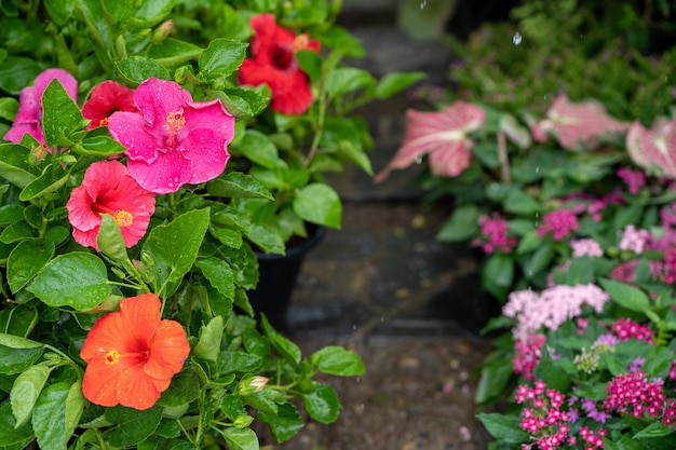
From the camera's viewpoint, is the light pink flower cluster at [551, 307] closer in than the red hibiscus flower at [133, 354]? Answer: no
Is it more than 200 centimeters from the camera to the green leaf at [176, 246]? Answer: no
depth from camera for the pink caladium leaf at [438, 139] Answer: Estimated at 199.2 centimeters.
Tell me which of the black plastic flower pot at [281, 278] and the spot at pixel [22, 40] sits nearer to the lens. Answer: The spot at pixel [22, 40] is closer.
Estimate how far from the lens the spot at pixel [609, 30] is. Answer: Maybe 232.2 centimeters.
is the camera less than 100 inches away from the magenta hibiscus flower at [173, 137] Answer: yes
